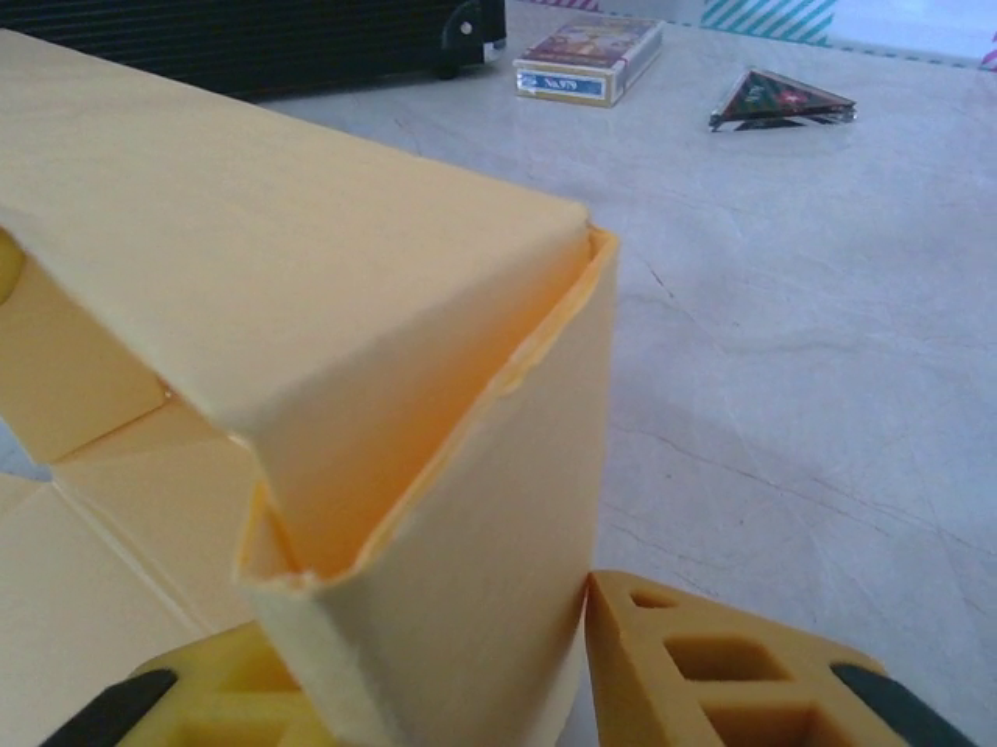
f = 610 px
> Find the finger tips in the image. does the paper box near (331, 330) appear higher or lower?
higher
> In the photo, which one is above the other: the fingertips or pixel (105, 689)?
the fingertips
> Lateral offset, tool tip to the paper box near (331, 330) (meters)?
left 0.015 meters
